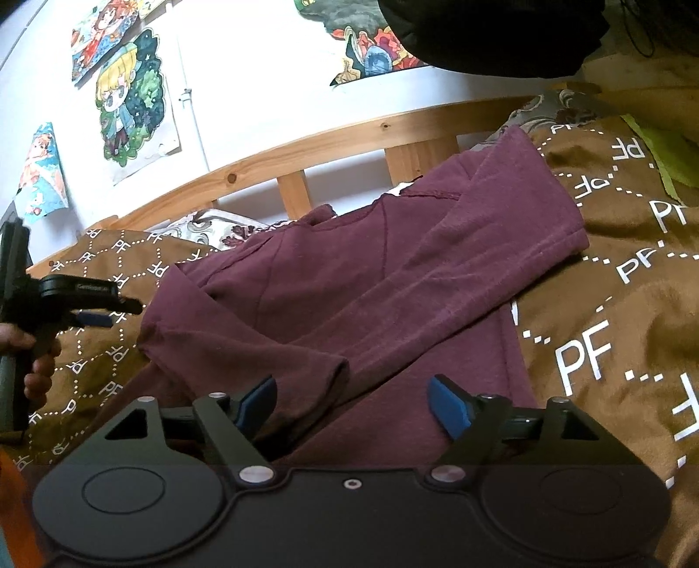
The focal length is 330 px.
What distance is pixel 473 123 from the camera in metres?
0.436

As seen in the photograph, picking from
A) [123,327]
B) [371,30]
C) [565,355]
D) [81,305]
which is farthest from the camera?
[371,30]

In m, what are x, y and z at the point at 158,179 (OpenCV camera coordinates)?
(-0.456, -0.286, 0.623)

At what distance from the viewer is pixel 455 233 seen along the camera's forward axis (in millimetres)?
247

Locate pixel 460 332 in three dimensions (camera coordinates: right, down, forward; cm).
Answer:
(6.3, 1.8, 18.7)

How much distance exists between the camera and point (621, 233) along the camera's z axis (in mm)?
165

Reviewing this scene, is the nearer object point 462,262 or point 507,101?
point 462,262

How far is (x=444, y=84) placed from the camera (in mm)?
467

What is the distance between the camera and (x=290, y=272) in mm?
327

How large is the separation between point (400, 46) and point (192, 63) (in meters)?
0.431

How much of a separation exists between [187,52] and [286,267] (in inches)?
23.60

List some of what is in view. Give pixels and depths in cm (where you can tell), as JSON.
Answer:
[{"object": "maroon shirt", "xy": [393, 280], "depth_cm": 27.0}, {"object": "doubled sleeve cuff", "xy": [323, 384]}]

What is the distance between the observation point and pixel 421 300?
23.2 centimetres

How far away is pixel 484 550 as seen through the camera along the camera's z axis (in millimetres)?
35

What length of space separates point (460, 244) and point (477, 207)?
1.45 inches

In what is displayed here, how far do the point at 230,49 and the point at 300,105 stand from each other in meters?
0.214

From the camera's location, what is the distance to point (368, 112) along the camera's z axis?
513 mm

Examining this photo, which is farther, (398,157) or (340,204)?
(340,204)
